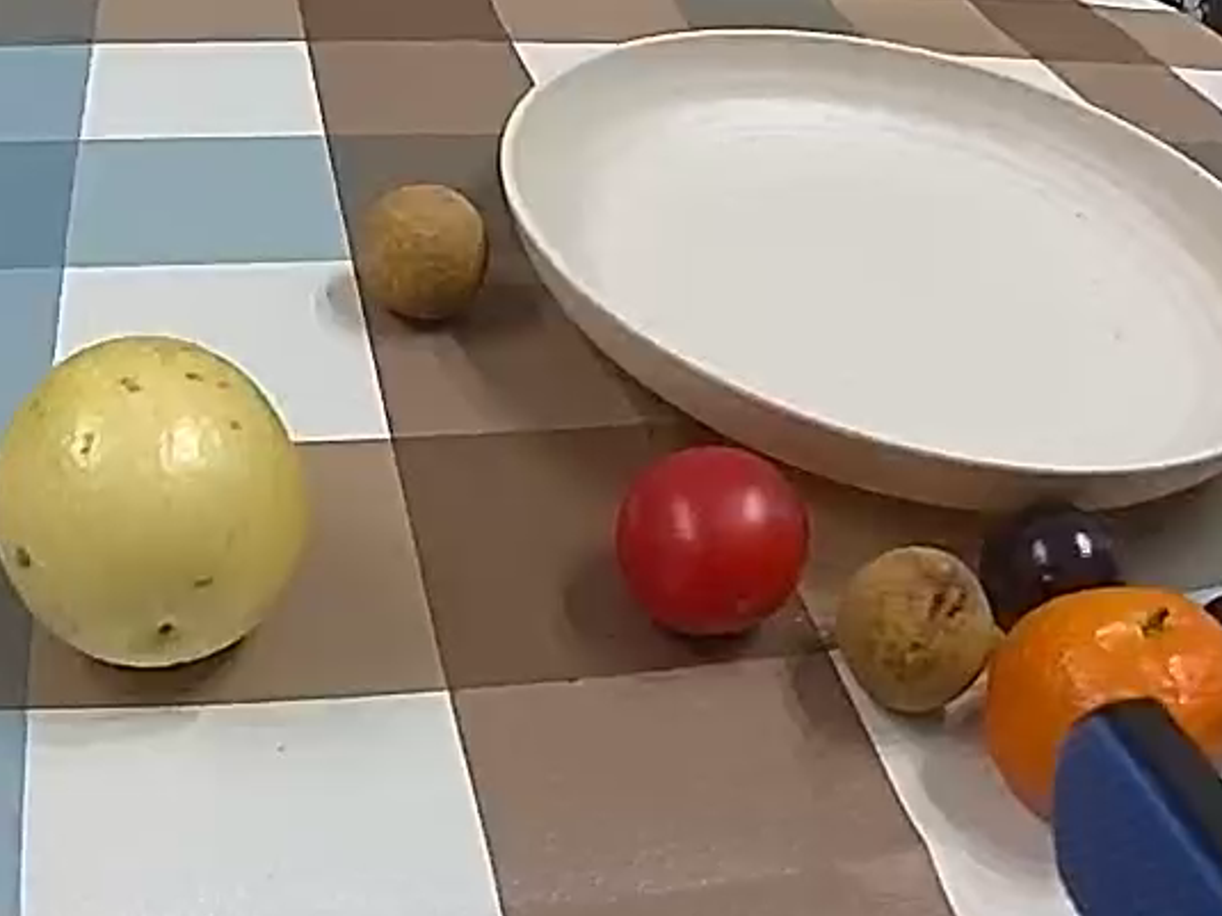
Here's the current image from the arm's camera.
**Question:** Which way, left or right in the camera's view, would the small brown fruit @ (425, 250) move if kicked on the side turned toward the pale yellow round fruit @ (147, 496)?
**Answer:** Right

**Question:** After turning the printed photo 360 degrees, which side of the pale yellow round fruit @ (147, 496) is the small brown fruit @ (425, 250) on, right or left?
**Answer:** Right

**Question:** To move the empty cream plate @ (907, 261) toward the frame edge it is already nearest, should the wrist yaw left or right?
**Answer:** Left

